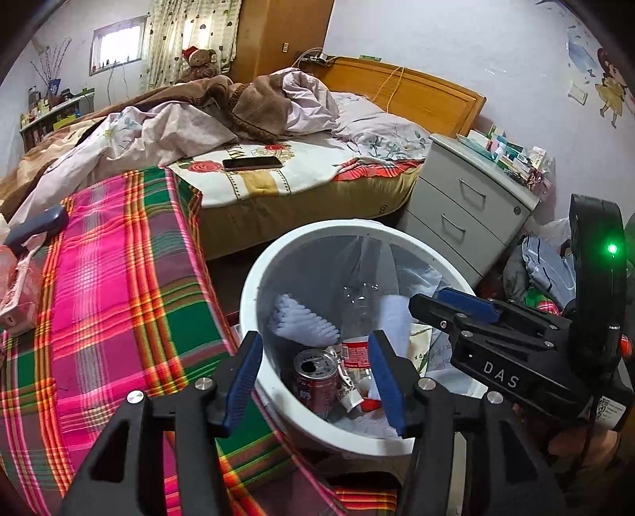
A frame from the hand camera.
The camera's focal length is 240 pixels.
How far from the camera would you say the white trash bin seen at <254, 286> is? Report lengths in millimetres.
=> 190 millimetres
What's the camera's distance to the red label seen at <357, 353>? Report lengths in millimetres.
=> 263 millimetres
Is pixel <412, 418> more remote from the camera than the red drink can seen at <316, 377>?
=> No
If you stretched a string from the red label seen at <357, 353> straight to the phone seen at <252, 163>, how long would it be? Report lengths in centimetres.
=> 55.8 centimetres
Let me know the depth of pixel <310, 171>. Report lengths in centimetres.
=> 61.9 centimetres
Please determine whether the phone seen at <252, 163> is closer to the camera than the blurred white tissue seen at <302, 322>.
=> No
